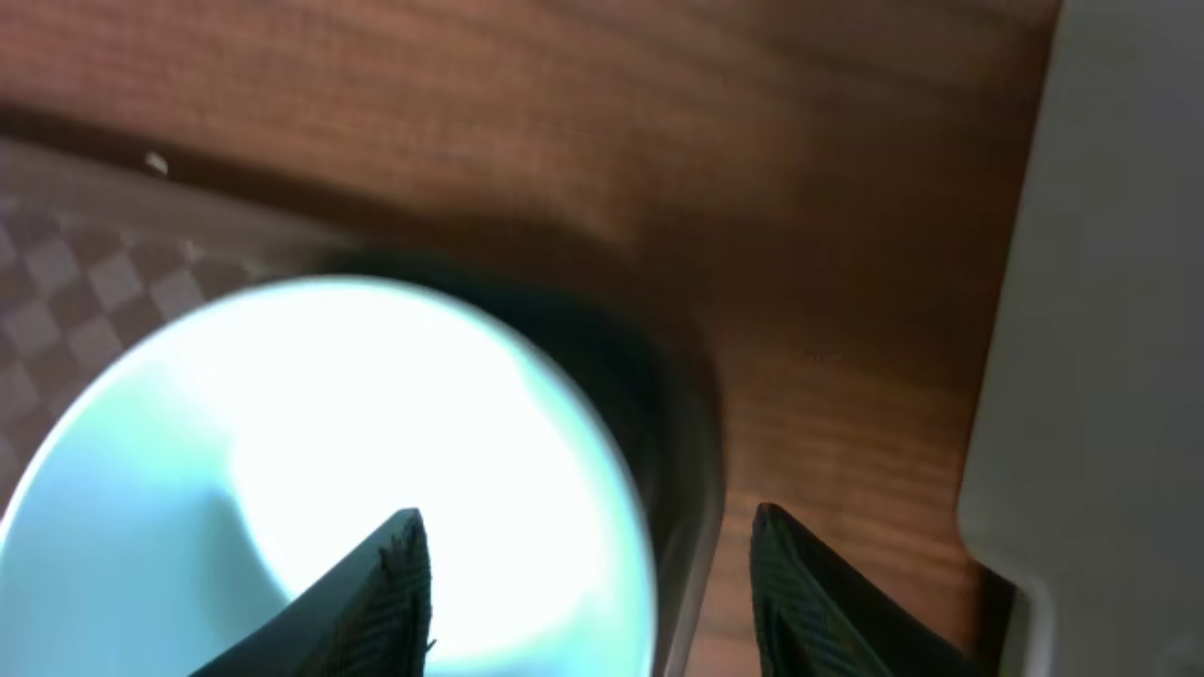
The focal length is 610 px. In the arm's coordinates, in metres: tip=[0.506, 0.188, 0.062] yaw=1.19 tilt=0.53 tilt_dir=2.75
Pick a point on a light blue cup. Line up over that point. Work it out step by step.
Light blue cup: at (335, 401)
Where the gripper would land: (595, 491)
Error right in the picture ≈ -0.066 m
Error up in the picture ≈ 0.023 m
Picture right, in the arm's axes = (cos(yaw), sin(yaw)) = (cos(1.19), sin(1.19)) = (0.372, 0.928)
Picture up, in the arm's axes = (-sin(yaw), cos(yaw)) = (-0.928, 0.372)
Move = error right × picture right + error up × picture up = -0.066 × (0.372, 0.928) + 0.023 × (-0.928, 0.372) = (-0.046, -0.053) m
Goal = tip + move = (0.506, 0.188) + (-0.046, -0.053) = (0.460, 0.135) m
Distance to move = √((-0.046)² + (-0.053)²) = 0.070 m
Already lined up (within 0.02 m)? 0.070 ≥ 0.02, so no
